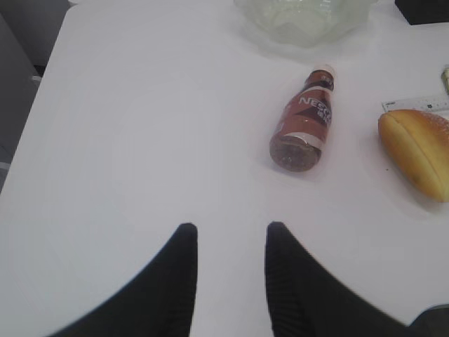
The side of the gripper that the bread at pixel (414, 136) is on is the right.
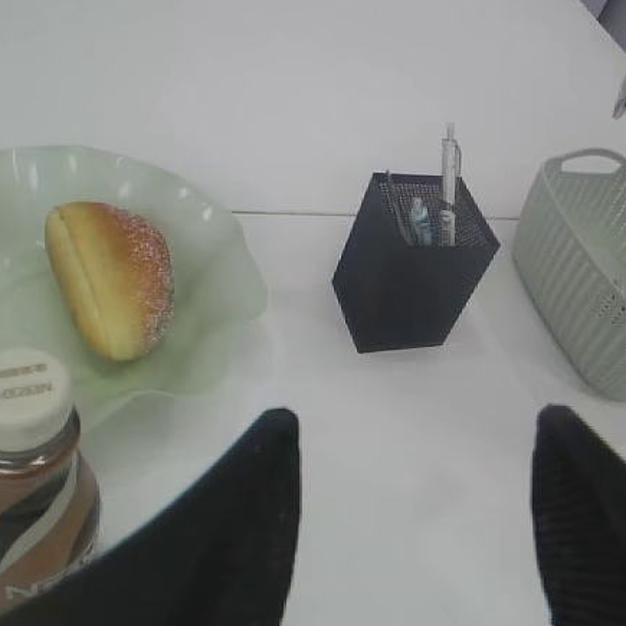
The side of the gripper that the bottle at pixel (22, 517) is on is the left.
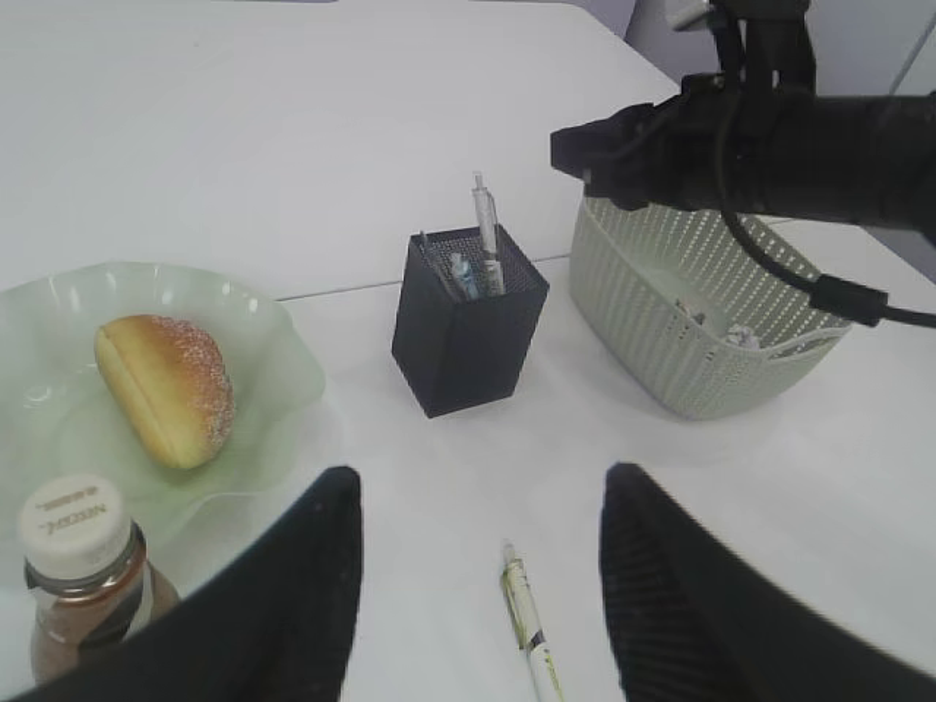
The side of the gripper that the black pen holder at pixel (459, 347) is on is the left.
